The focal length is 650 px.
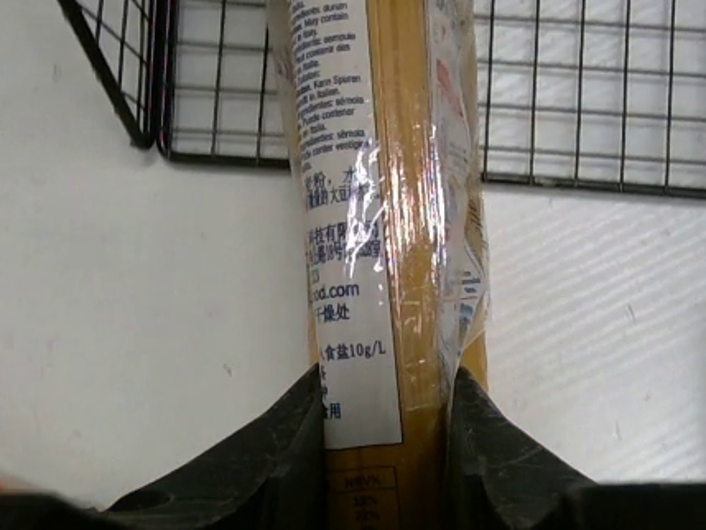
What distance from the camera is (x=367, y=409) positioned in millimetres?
113

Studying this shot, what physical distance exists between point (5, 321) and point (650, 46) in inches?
8.10

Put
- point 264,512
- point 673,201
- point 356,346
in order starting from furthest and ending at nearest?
point 673,201, point 356,346, point 264,512

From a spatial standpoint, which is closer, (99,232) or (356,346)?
(356,346)

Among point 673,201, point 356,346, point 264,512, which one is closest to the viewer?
point 264,512

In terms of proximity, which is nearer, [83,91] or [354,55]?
[354,55]

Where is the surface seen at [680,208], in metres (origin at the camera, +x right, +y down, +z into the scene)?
(0.095, -0.017, 0.180)

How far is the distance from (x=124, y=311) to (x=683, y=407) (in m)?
0.17

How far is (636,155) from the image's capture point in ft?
0.59

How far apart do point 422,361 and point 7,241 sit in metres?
0.14

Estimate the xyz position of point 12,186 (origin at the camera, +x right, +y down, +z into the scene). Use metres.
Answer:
(-0.100, -0.023, 0.201)

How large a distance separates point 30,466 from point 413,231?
0.15 m

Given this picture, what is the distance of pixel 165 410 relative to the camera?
7.64 inches

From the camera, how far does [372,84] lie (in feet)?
0.40

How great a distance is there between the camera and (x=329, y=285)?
0.389ft

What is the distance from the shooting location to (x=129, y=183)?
0.20m

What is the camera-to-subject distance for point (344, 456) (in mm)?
112

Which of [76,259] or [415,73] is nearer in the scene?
[415,73]

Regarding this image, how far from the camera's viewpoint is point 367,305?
0.384ft

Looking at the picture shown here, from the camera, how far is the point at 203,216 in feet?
0.64

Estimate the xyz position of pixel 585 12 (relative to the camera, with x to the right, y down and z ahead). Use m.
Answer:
(0.067, -0.073, 0.184)

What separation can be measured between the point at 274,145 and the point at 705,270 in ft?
0.43
